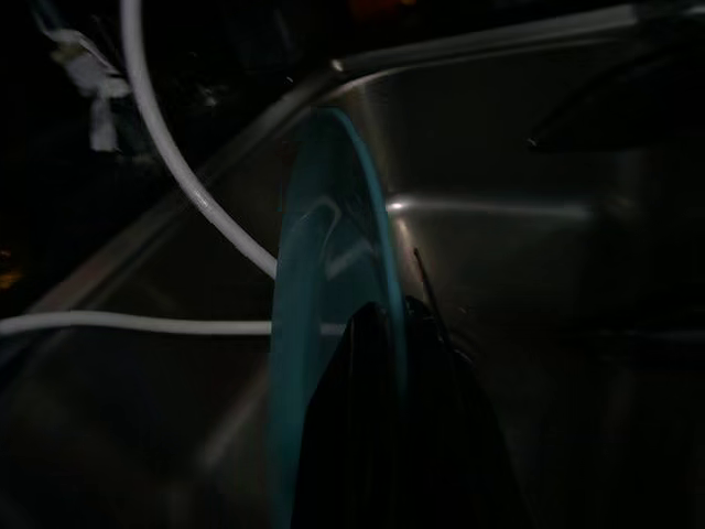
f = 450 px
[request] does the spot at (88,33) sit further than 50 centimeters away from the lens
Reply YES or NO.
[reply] NO
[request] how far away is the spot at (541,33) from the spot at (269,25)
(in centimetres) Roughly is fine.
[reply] 29
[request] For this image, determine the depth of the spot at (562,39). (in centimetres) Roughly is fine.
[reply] 41
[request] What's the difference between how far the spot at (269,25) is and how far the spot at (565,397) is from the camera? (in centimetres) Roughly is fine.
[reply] 12
